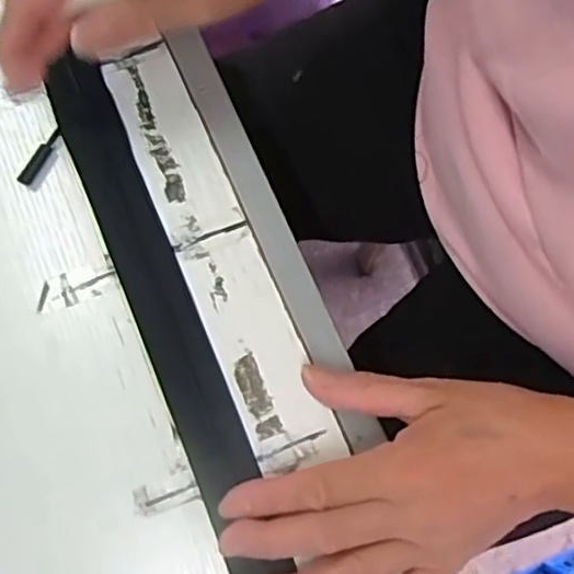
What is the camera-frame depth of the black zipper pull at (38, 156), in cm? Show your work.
Edges: (60, 127), (22, 184)
Physical size across the view ≈ 3.6 cm
Size in pixels = √((60 − 22)² + (184 − 127)²) = 69 px
Focal length ≈ 700 px
Distance from the camera = focal length × physical size ÷ size in pixels = 700 × 3.6 ÷ 69 = 36.5 cm
